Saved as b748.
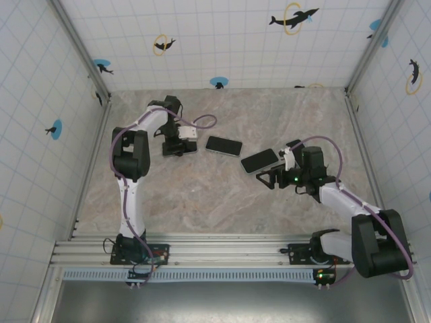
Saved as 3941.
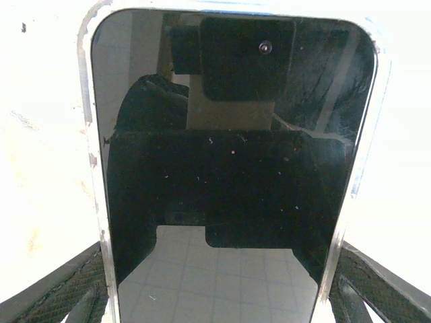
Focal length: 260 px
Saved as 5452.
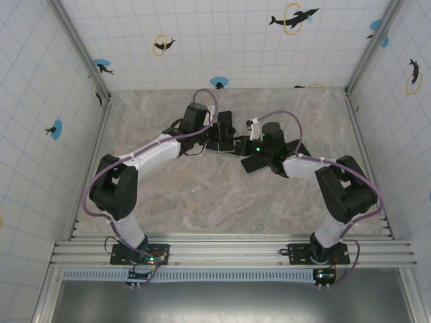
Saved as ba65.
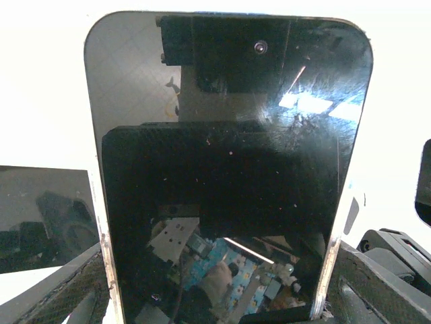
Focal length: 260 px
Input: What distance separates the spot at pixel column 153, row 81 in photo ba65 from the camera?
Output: The camera is 69 mm from the spot at pixel column 153, row 81 in photo ba65.
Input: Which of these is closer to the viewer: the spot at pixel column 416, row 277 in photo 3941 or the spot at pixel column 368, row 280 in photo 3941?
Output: Closer: the spot at pixel column 368, row 280 in photo 3941
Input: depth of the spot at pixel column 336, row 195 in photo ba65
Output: Its depth is about 82 mm.
